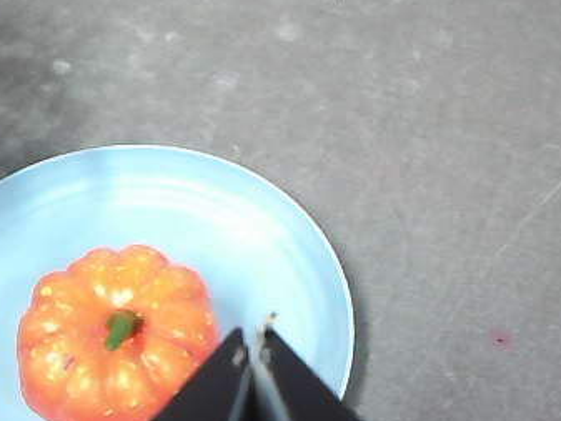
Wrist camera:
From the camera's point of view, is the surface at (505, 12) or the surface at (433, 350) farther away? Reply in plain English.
The surface at (505, 12) is more distant.
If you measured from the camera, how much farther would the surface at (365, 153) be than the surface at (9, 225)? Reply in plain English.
I'd say 2.5 inches.
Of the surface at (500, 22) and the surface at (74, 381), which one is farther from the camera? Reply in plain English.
The surface at (500, 22) is more distant.
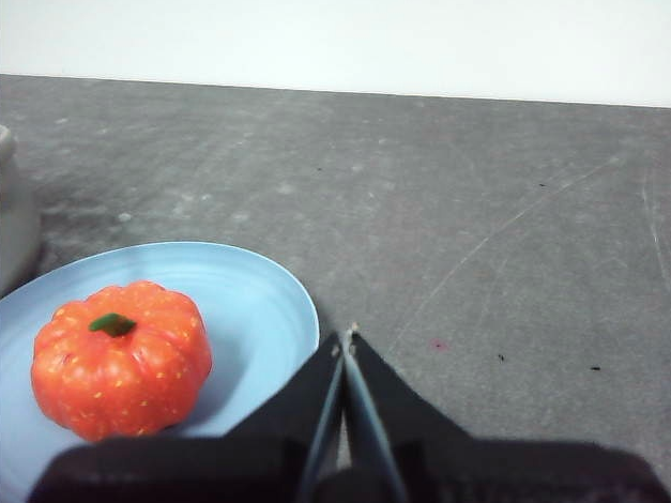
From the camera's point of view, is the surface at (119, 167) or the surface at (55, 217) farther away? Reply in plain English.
The surface at (119, 167) is more distant.
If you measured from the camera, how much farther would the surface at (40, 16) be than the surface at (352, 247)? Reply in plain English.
I'd say 15.3 inches.
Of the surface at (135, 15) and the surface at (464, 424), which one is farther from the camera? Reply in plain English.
The surface at (135, 15) is more distant.
